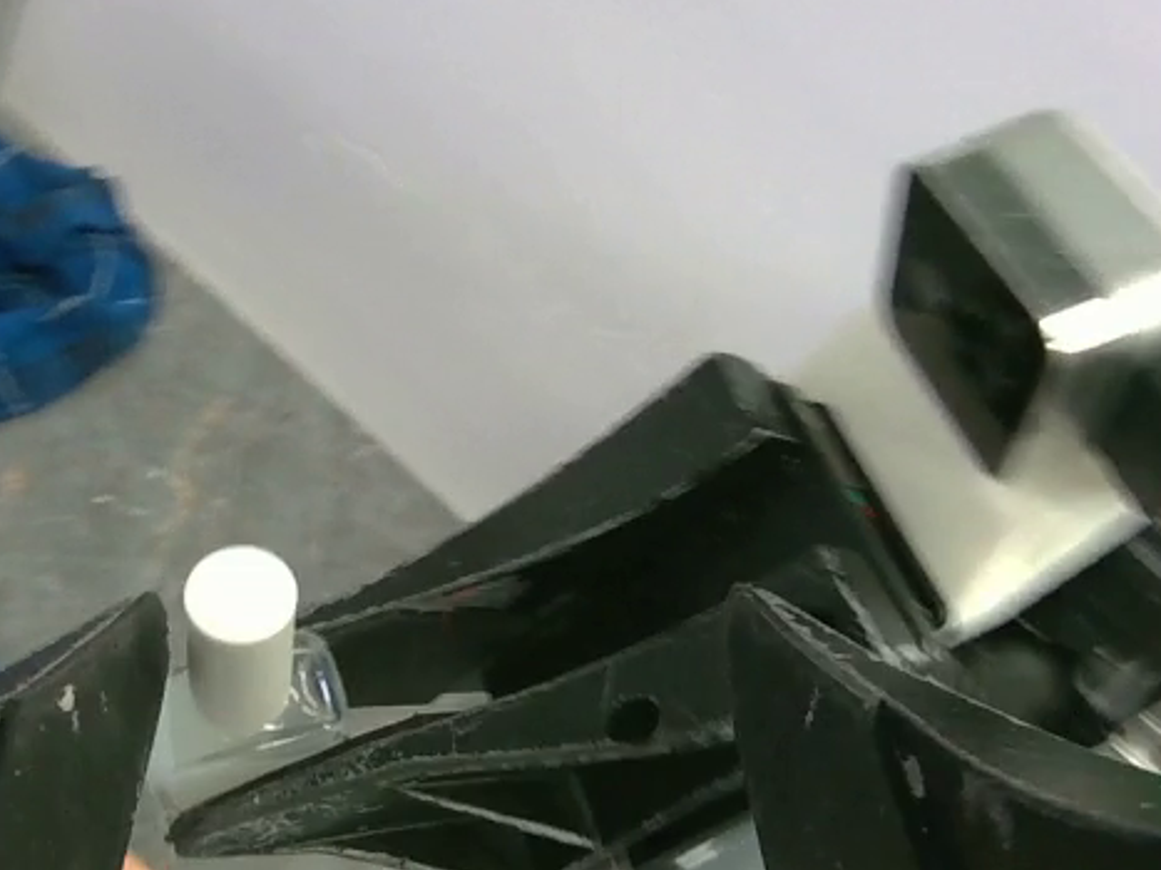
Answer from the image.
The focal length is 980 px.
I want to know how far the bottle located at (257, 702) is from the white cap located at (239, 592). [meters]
Around 0.022 meters.

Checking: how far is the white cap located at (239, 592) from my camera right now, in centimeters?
Close to 13.5 centimeters.

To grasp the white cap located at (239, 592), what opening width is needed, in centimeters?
Something like 1.4 centimeters.

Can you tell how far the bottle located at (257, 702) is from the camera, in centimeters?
Somewhere near 14.8 centimeters.

